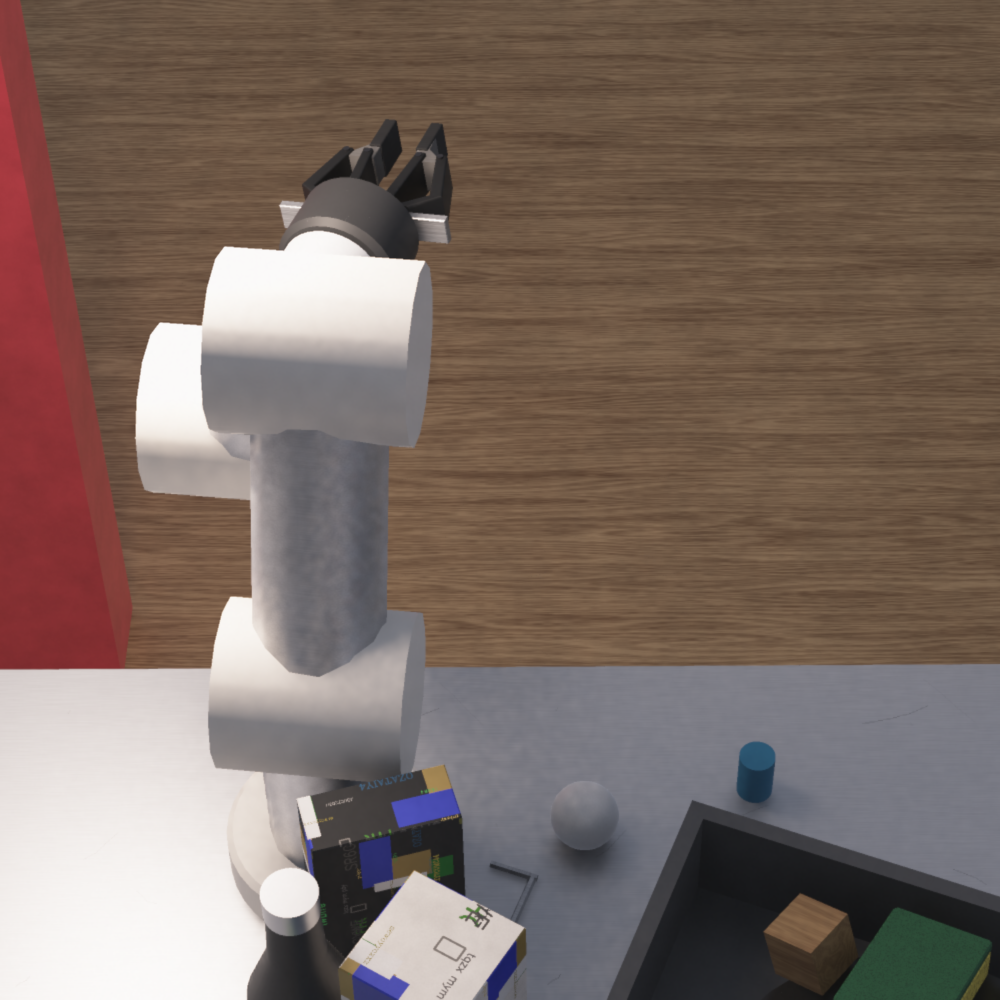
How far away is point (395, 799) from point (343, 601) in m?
0.113

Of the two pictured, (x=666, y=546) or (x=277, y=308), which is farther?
(x=666, y=546)

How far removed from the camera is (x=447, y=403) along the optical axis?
305.9 cm

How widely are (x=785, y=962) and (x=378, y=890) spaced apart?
0.243 m

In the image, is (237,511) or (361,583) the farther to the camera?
(237,511)

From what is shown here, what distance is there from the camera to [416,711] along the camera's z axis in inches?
58.52

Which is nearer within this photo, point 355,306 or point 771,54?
point 355,306

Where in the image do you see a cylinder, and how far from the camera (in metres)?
[755, 772], 1.590 metres

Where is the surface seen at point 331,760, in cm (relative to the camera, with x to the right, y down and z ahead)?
(-9.5, 14.7, 143.3)

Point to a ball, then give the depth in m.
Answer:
[584,815], 1.562 m

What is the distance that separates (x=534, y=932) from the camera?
5.088 feet

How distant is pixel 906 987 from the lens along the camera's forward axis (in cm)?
141.1

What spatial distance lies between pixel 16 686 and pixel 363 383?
18.69 inches

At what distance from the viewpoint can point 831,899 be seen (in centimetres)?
152.3

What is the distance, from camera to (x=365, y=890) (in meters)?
1.417

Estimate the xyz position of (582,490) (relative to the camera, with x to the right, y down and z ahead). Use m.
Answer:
(0.096, -0.011, 2.959)

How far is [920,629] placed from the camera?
2811 mm

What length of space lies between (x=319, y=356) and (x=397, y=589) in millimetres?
1545

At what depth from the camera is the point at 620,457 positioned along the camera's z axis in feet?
9.824
